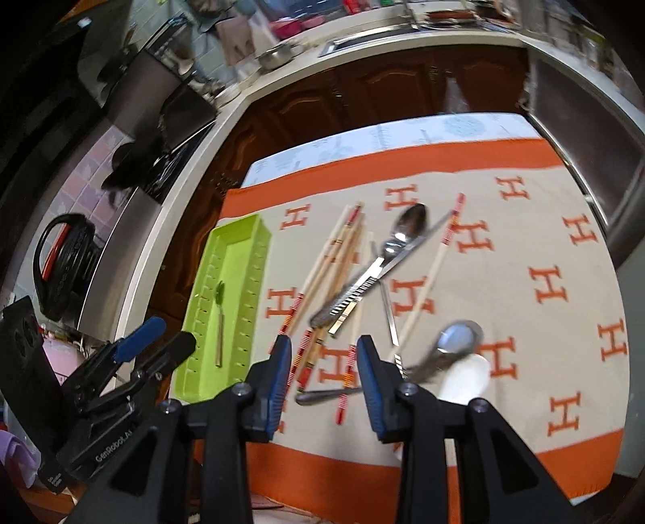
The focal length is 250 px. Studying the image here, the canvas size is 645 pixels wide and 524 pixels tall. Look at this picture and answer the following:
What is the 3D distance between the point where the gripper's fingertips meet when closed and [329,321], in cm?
16.1

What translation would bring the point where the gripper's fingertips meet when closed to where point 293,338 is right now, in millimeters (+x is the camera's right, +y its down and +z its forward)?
(-39, 39, 174)

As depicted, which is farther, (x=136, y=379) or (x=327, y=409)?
(x=327, y=409)

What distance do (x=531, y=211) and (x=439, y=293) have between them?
186mm

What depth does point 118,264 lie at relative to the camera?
389 mm

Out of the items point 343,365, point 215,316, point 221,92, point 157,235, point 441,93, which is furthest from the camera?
point 221,92

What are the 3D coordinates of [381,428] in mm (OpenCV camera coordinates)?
(18, 47, 66)

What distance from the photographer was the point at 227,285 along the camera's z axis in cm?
39.5

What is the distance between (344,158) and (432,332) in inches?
13.92

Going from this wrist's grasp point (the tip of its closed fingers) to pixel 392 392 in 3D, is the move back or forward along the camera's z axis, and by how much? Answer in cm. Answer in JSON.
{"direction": "back", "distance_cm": 5.3}

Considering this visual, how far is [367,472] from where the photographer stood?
0.194 metres

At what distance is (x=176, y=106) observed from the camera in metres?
0.638

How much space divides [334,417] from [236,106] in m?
0.944

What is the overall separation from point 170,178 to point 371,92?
0.738 metres

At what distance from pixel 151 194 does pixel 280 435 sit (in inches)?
26.70

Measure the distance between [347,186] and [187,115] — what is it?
0.793 metres

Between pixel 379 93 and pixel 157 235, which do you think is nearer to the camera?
pixel 157 235

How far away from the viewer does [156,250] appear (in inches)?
16.98

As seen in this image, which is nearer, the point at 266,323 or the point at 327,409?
the point at 327,409

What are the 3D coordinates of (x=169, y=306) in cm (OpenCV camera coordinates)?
(-34.3, 6.4, 47.1)

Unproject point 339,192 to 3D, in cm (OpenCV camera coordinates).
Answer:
(2.6, -14.0, 38.5)

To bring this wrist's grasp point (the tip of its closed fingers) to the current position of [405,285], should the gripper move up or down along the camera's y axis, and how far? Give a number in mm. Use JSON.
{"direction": "up", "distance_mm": 28}

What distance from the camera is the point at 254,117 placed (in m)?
0.791

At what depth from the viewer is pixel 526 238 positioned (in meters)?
0.227

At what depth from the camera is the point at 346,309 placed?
28.9cm

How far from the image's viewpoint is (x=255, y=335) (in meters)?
0.330

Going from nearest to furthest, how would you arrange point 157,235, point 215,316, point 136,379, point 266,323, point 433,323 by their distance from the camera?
point 136,379 < point 433,323 < point 266,323 < point 215,316 < point 157,235
